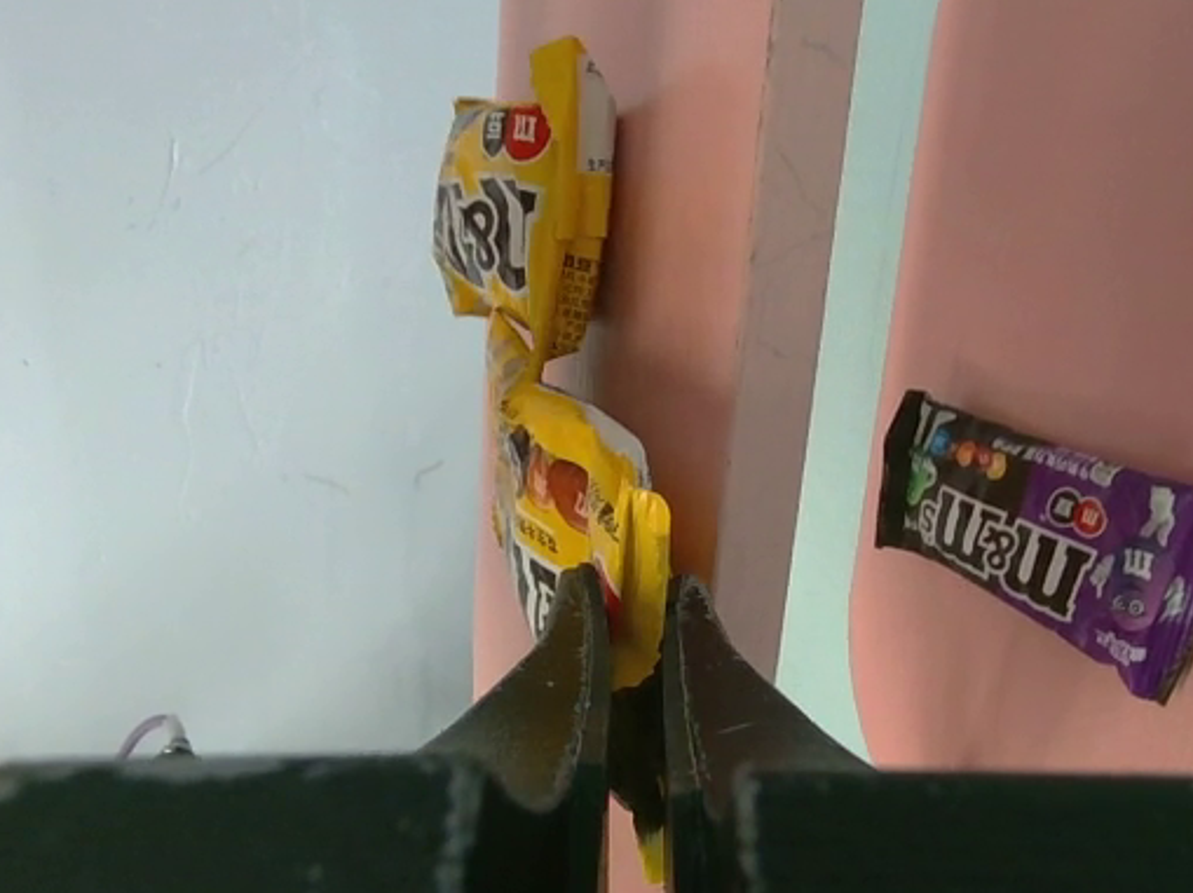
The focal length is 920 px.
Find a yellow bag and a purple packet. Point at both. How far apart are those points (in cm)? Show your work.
Yellow bag: pixel (526, 172), depth ≈ 17.8 cm
Purple packet: pixel (1107, 551), depth ≈ 26.2 cm
Gap in the image plane ≈ 17.5 cm
Depth gap = 26.2 − 17.8 = 8.4 cm
Straight-line distance = √(gap in the image plane² + depth gap²) = √(17.5² + 8.4²) = 19.4 cm
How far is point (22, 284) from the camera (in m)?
0.714
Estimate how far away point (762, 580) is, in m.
0.158
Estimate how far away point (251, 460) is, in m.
0.837
